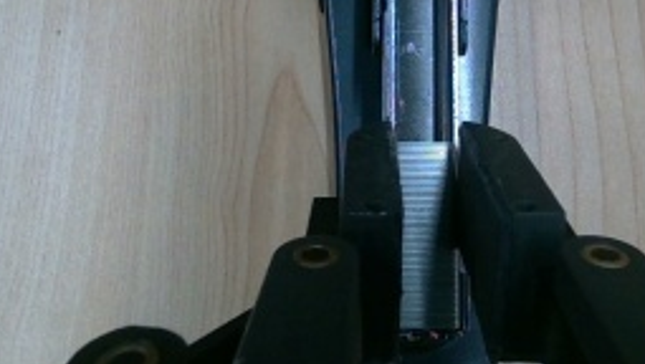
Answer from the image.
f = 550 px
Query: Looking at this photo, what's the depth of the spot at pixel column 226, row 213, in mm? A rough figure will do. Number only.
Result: 165
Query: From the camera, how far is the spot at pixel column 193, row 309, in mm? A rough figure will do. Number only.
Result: 163
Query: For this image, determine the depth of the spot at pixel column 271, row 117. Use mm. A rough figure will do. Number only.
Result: 166
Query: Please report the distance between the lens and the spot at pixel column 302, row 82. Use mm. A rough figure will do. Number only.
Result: 166
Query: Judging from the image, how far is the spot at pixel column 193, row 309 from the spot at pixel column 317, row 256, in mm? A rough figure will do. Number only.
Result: 99
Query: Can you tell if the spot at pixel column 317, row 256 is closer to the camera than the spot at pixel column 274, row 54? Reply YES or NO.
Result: YES
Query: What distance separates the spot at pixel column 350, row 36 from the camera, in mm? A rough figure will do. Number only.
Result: 151
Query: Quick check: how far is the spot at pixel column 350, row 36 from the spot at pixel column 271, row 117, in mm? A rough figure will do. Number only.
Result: 35
